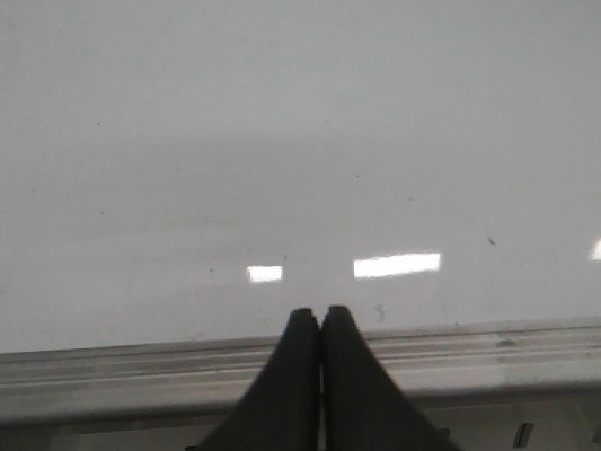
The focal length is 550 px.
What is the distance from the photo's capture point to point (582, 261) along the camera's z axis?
0.172 metres

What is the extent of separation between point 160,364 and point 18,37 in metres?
0.110

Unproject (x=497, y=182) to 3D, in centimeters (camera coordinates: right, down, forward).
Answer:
(6.2, -1.4, 17.2)

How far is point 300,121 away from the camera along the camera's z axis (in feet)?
0.566

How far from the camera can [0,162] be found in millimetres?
174

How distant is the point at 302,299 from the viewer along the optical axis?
6.86 inches

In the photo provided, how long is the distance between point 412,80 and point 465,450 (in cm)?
12.1

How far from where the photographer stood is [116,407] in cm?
17.1

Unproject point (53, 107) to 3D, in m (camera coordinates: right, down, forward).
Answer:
(-0.076, -0.037, 0.173)

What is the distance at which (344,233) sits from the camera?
0.173m

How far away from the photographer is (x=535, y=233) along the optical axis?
17.2 cm

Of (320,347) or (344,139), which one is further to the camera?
(344,139)

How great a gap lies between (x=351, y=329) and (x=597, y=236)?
11.1 centimetres

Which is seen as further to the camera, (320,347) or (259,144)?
(259,144)

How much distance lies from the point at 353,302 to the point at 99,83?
4.12 inches

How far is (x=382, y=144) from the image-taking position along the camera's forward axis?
0.565ft

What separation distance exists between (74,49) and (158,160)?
1.71 inches

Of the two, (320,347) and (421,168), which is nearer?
(320,347)

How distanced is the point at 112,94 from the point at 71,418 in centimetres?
9.9

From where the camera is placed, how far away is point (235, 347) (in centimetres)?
17.3

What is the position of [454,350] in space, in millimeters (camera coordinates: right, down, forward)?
(48, 39, 172)
